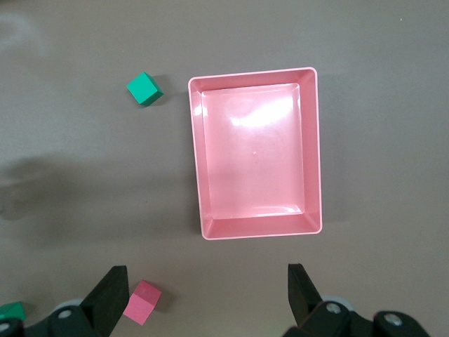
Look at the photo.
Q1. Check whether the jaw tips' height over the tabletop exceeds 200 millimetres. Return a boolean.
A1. True

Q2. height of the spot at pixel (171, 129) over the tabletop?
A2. 0 millimetres

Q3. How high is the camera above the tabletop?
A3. 623 millimetres

